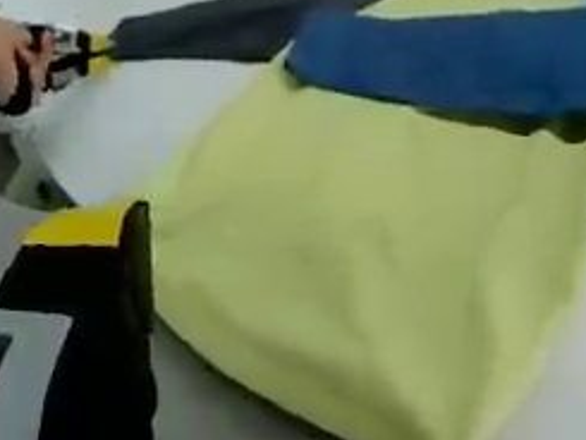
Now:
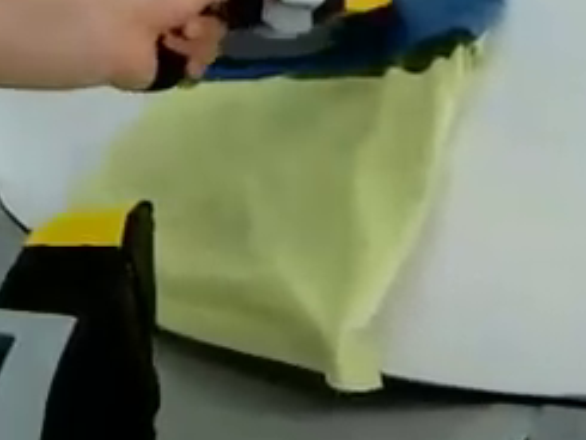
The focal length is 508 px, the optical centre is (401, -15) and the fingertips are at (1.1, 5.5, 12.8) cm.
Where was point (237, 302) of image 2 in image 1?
[333, 381]
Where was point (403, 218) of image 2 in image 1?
[539, 325]
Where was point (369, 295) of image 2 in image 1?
[493, 411]
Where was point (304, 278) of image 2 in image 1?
[417, 375]
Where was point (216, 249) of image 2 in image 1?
[310, 311]
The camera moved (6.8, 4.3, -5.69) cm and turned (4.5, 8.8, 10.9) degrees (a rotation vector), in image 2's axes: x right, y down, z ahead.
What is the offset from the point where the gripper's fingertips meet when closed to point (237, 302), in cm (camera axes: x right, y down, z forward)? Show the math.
Same point in image 1: (333, 381)
Lens distortion: too large to triangulate
Depth by eye ≈ 23.3 cm
Right of the camera ≈ -9.1 cm
Down from the camera ≈ 17.7 cm
From the fingertips = (right, down, depth) - fingertips = (-9.1, 17.7, 23.3) - (1.1, 5.5, 12.8) = (-10.2, 12.2, 10.5) cm
If I closed now, would that point be between the fingertips? no
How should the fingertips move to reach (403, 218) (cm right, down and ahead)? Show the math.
Same point in image 1: (539, 325)
Lens distortion: too large to triangulate
Depth by eye ≈ 25.6 cm
Right of the camera ≈ 0.1 cm
Down from the camera ≈ 12.7 cm
From the fingertips = (right, down, depth) - fingertips = (0.1, 12.7, 25.6) - (1.1, 5.5, 12.8) = (-1.0, 7.2, 12.8) cm
If I closed now, would that point be between the fingertips? no
